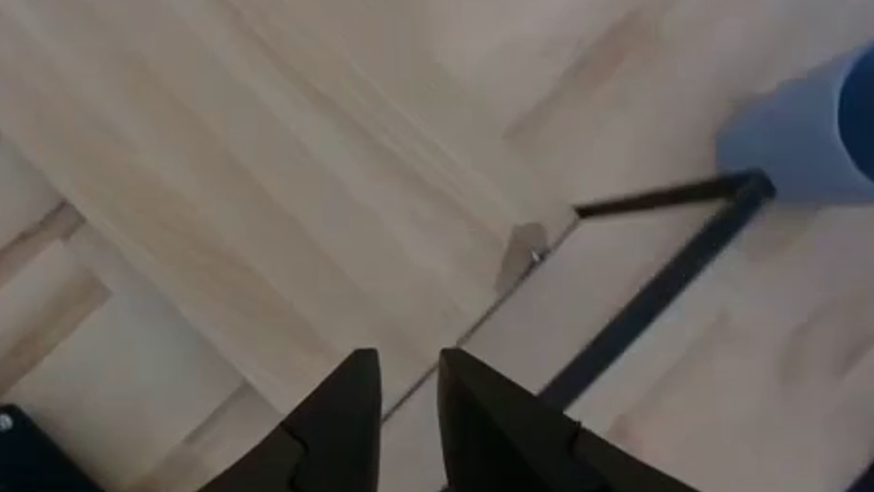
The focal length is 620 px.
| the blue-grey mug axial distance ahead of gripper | 23.4 cm |
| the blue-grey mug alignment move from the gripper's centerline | right: 23.5 cm; up: 2.4 cm |
